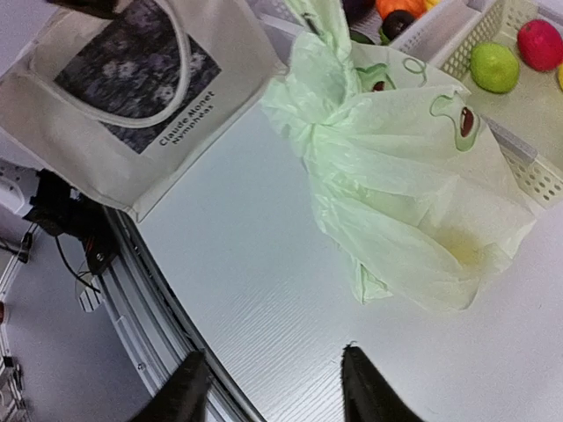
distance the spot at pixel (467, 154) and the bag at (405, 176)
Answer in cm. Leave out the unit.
5.6
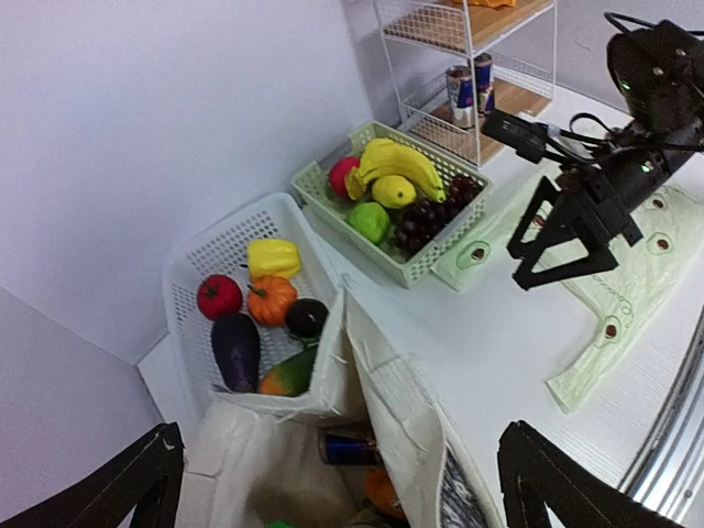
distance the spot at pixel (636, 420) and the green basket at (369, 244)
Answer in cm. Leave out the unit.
46.9
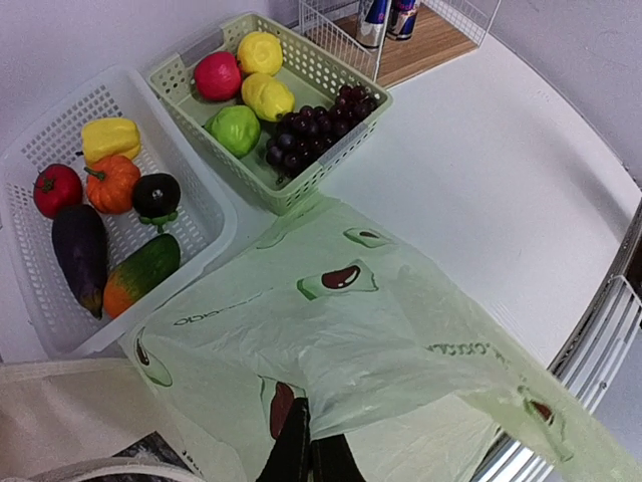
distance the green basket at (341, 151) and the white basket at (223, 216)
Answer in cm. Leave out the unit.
15.0
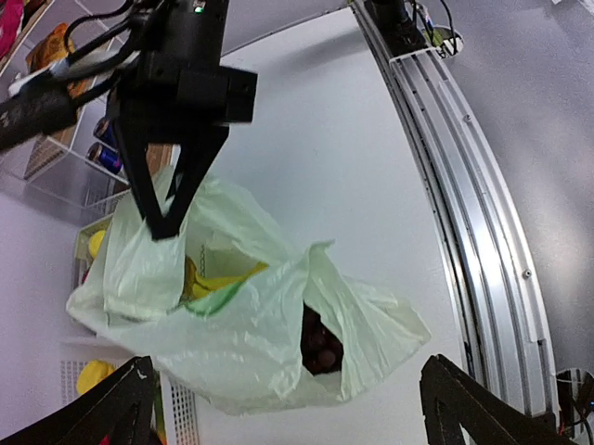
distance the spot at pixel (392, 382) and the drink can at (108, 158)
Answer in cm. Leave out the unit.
64.5
